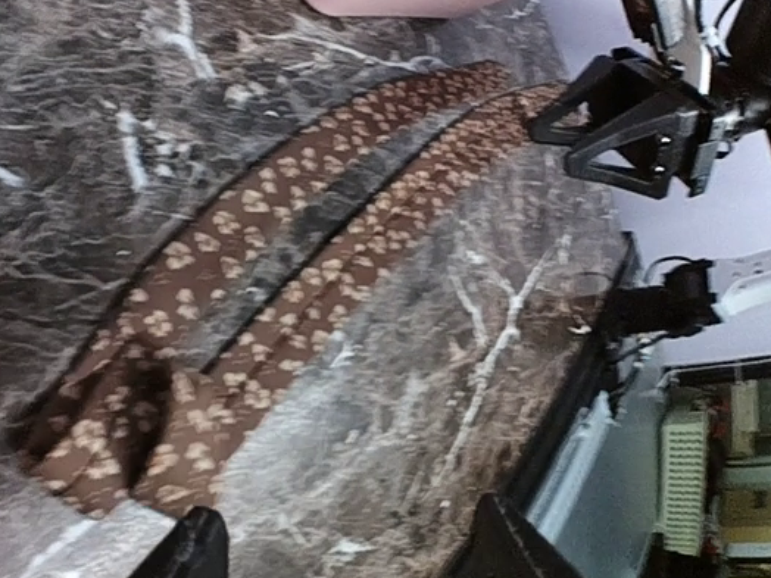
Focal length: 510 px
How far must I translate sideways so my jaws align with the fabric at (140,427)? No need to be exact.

From here, 3 inches to the left.

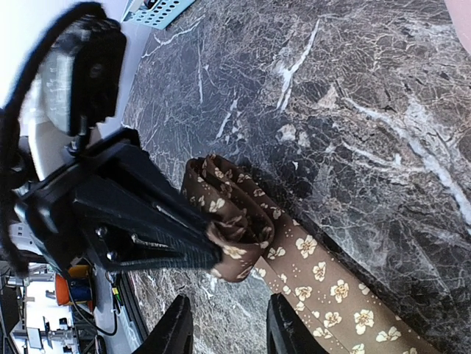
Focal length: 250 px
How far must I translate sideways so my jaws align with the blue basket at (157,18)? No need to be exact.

From here, 5 inches to the left.

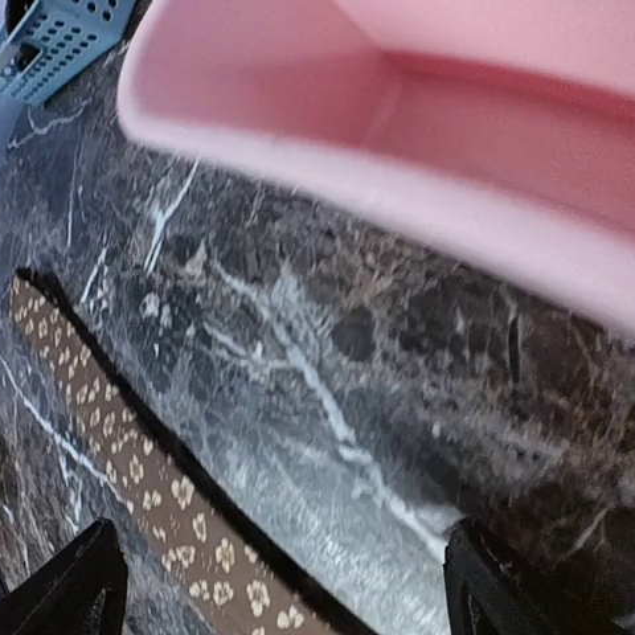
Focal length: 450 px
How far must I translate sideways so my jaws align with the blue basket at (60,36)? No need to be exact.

From here, 7 inches to the left.

